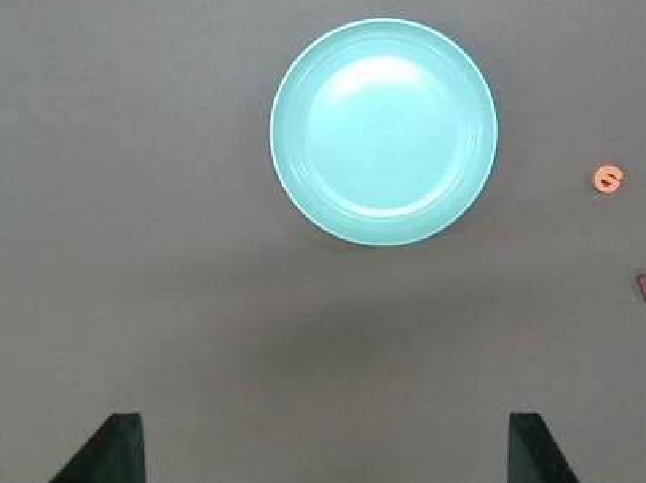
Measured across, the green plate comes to 0.196 meters.
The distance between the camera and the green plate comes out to 0.554 meters.
